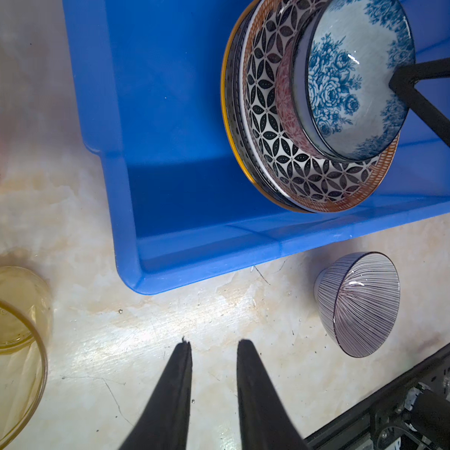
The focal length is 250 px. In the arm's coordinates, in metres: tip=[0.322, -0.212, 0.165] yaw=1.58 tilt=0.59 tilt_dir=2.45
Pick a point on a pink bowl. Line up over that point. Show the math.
Pink bowl: at (284, 98)
Where the gripper would land: (143, 268)
Gap right in the image ≈ 0.097 m
Gap up in the image ≈ 0.134 m
Image right, in the arm's axes = (cos(yaw), sin(yaw)) = (cos(1.58), sin(1.58)) = (-0.009, 1.000)
Image up, in the arm's axes = (-sin(yaw), cos(yaw)) = (-1.000, -0.009)
Move = gap right × image right + gap up × image up = 0.097 × (-0.009, 1.000) + 0.134 × (-1.000, -0.009) = (-0.135, 0.096) m
Target = tip + move = (0.322, -0.212) + (-0.135, 0.096) = (0.187, -0.116) m
Distance to move = √((-0.135)² + 0.096²) = 0.166 m
Lined up to begin with (within 0.02 m)? 0.166 ≥ 0.02, so no
